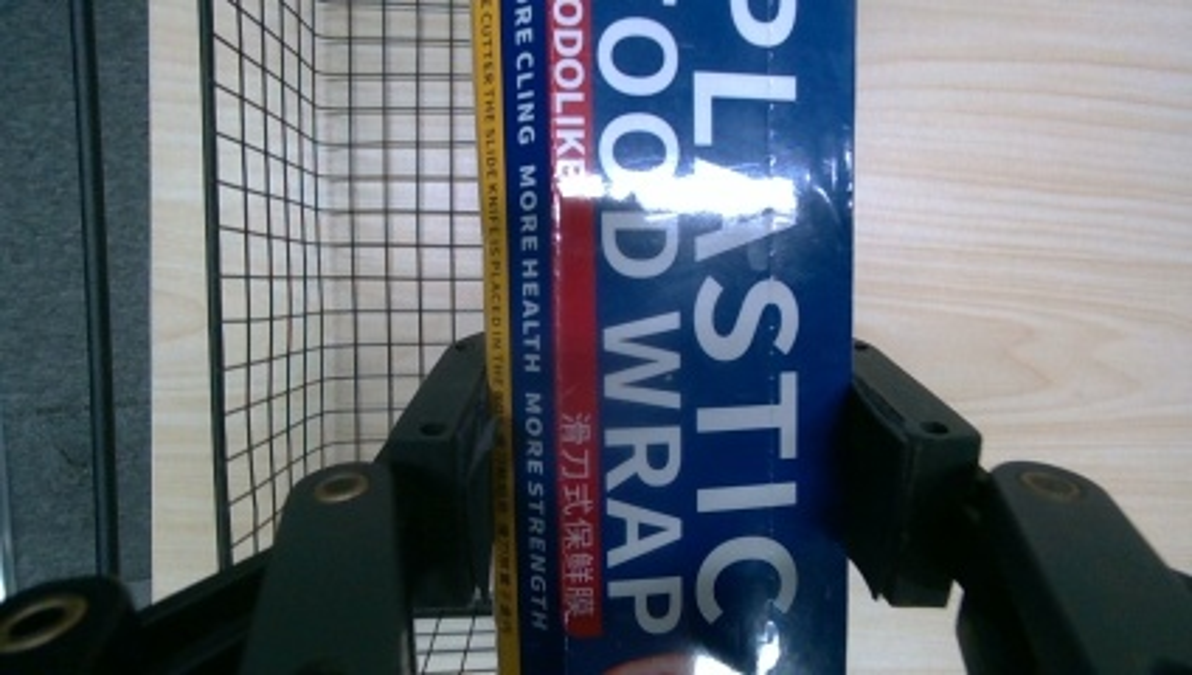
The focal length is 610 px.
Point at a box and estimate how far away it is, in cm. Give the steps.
Position in the image: (664, 108)
Opposite edges: (487, 337), (850, 337)
Span in pixels = 850 - 487 = 363 px
Real span ≈ 4.8 cm
Distance = focal length × real span / span in pixels = 610 × 4.8 / 363 = 8.1 cm
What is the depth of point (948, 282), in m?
0.258
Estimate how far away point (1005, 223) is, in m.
0.258
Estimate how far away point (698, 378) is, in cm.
7.7
